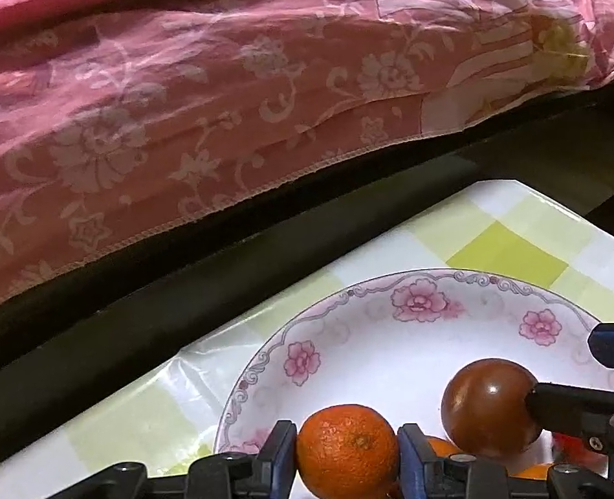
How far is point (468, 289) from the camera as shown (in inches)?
8.65

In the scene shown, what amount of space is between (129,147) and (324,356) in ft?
0.427

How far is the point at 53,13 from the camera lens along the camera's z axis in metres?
0.193

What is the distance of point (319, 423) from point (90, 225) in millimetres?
140

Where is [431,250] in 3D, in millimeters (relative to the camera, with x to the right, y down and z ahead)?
(73, 0, 279)

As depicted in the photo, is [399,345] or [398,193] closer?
[399,345]

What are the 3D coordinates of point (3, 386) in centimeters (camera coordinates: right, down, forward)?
(-14.8, 5.9, 19.1)

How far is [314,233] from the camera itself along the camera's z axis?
0.267 meters

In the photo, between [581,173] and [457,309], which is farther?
[581,173]

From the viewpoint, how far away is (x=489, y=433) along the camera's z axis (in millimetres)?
156

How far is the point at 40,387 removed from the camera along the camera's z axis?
20.4 cm

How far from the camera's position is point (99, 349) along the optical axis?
21.7cm

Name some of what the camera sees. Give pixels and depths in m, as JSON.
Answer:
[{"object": "orange mandarin", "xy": [348, 455], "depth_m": 0.127}, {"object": "floral plate", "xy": [411, 303], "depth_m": 0.224}]

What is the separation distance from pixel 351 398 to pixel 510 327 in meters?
0.083

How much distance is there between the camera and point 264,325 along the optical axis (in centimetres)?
24.5

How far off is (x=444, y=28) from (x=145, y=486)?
0.291 metres

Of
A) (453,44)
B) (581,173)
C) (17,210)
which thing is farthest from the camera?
(581,173)

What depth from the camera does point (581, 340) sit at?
7.43 inches
